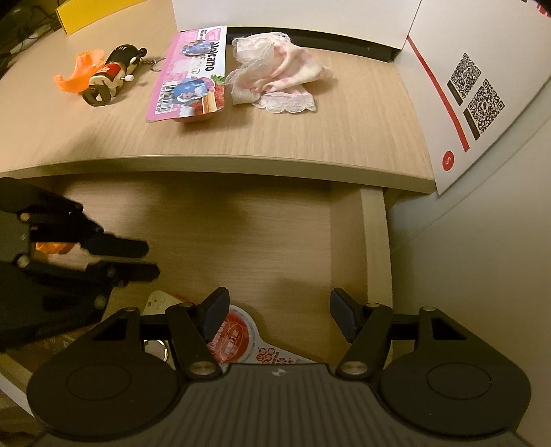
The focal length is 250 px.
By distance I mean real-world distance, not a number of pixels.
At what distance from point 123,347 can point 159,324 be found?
0.92 inches

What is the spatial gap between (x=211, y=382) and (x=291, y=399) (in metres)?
0.018

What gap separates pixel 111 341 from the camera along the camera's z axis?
0.194 feet

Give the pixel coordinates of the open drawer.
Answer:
(262, 241)

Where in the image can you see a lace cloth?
[272,74]

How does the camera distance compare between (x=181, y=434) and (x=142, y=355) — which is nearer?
(x=181, y=434)

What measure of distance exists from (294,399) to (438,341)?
0.149ft

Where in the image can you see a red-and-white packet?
[241, 339]

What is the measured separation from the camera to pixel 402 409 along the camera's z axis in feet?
0.127

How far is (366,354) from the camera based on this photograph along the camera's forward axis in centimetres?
6.1

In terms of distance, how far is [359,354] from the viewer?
0.201ft

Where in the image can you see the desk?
(310,144)

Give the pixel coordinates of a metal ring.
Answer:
[157,347]

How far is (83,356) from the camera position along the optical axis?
49 millimetres

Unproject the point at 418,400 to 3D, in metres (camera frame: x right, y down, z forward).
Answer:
(0.031, 0.036, 0.040)

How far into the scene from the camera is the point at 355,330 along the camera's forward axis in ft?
0.296

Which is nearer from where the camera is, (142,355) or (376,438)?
(376,438)

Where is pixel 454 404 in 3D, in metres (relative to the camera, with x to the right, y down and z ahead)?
(0.038, 0.037, 0.035)

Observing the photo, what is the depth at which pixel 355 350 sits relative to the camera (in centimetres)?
6.3

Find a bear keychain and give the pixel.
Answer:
[110,74]

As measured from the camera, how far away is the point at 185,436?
3.4cm
